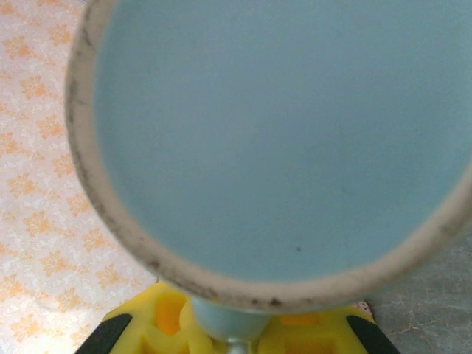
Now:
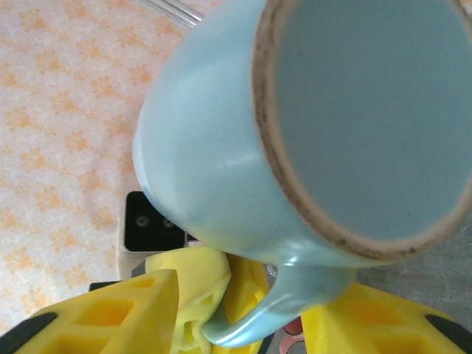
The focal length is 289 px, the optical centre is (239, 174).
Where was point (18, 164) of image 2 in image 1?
[5, 190]
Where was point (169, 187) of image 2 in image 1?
moved
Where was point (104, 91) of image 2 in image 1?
hidden
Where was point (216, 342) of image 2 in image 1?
out of view
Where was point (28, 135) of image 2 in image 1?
[15, 160]
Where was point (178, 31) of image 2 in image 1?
hidden
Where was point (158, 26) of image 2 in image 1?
hidden
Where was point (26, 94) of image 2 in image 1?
[13, 119]
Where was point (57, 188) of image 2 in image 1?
[46, 212]
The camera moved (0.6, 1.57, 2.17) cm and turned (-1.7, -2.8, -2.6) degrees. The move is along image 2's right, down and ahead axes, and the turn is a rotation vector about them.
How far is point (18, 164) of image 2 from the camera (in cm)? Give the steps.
Match in image 1: (5, 190)
Lens distortion: small
With the camera's turn undone = (5, 190) rotated by (1.7, 2.8, 2.6) degrees = (27, 171)
Shift in x = 27 - 18 = 9 px, too small to triangulate
Depth: about 62.2 cm
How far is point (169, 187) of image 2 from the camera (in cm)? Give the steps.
Match in image 1: it moved, so can't triangulate
Depth: about 7.3 cm
